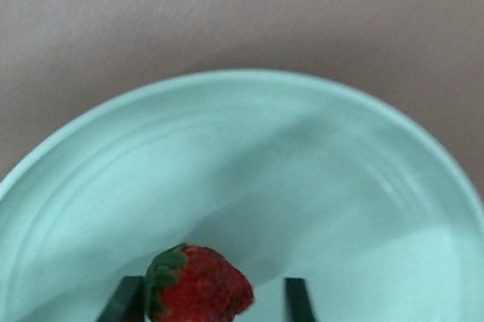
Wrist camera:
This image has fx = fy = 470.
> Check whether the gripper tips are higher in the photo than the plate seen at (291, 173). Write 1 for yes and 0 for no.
0
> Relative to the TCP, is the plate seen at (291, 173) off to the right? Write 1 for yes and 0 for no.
1
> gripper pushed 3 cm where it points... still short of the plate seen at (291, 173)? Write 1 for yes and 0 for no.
0
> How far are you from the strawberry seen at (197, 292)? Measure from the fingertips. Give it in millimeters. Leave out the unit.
16
